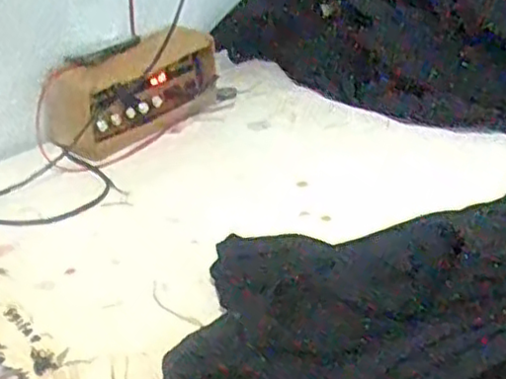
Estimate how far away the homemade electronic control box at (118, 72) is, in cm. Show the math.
Opposite edges: (39, 131), (214, 64)
Actual span ≈ 19.1 cm
Apparent span = sqrt((214 - 39)^2 + (131 - 64)^2) = 187 px
Focal length ≈ 700 px
Depth = focal length * actual span / apparent span = 700 * 19.1 / 187 = 71.5 cm
